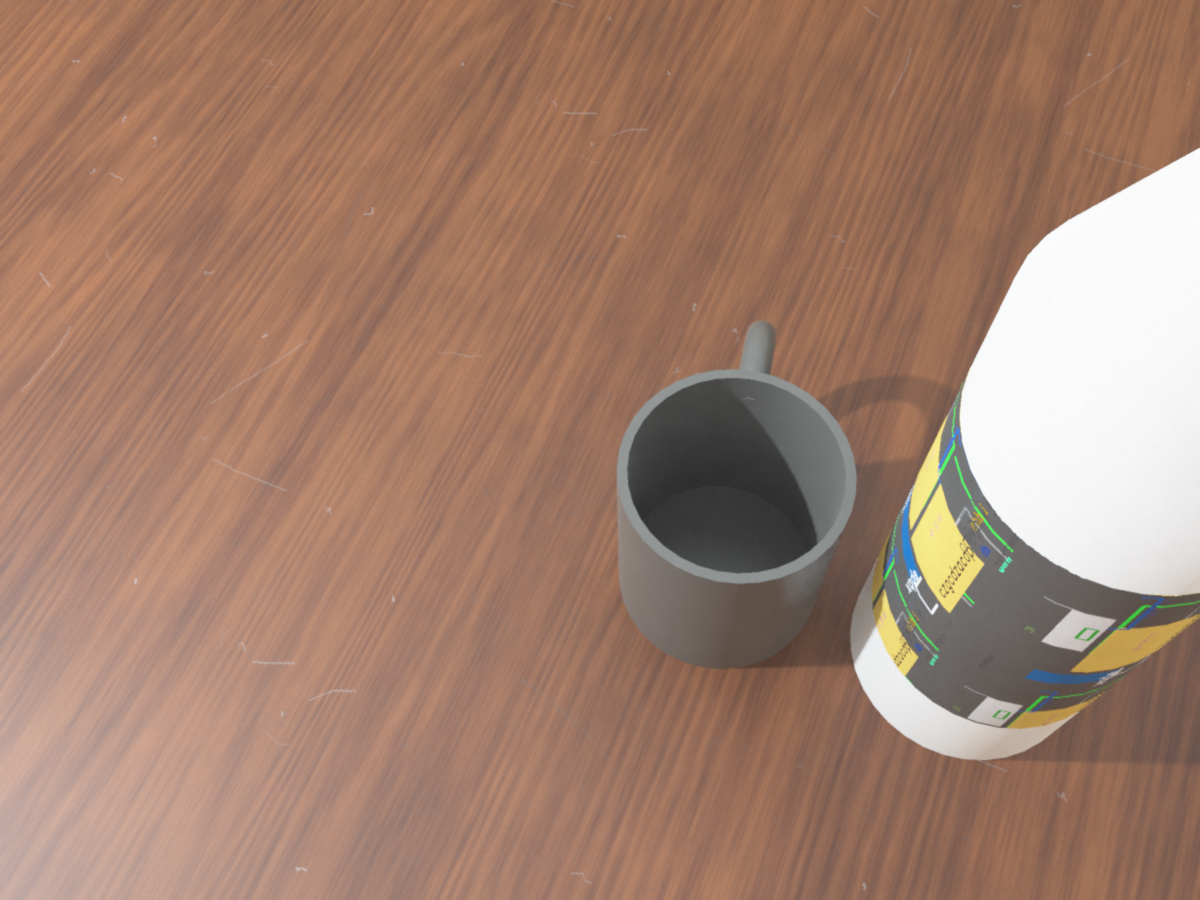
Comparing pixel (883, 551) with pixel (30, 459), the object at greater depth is pixel (30, 459).
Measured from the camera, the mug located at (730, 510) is 419 millimetres away.
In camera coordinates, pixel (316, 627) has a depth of 407 millimetres.
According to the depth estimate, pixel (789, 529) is 415 millimetres from the camera.
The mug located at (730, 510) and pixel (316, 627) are 149 millimetres apart.
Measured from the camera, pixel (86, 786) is 383 millimetres away.
